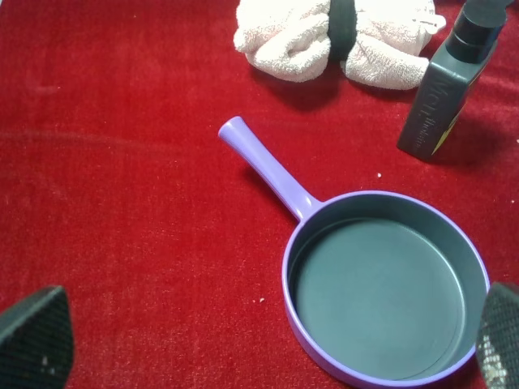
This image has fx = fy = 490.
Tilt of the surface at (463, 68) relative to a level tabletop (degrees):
13
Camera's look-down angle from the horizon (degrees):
58
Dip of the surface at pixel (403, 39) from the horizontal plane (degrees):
70
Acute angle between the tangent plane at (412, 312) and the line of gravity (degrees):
89
